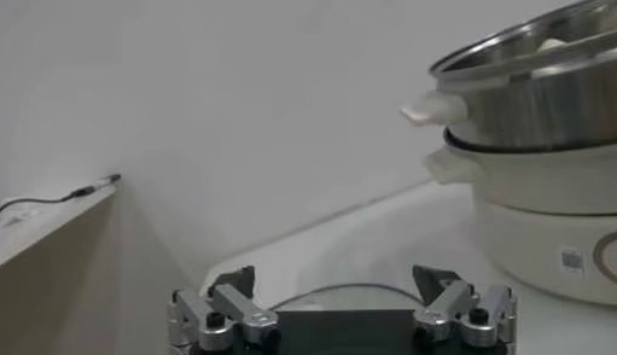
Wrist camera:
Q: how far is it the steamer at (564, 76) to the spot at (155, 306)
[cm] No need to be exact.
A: roughly 77 cm
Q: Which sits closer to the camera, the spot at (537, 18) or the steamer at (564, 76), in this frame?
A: The steamer at (564, 76) is nearer.
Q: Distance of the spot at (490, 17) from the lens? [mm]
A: Looks like 646 mm.
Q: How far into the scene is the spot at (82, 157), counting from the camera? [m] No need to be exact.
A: 0.70 m, roughly.
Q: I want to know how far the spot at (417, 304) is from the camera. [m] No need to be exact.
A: Looks like 0.42 m.
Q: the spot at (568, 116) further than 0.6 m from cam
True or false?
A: False.
